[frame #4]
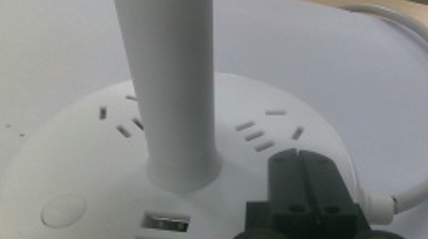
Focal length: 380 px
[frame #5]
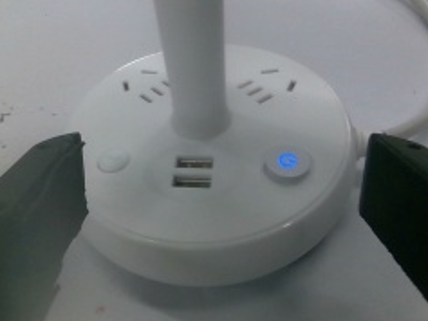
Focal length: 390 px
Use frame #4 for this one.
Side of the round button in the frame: left.
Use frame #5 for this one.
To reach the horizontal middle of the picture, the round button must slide left.
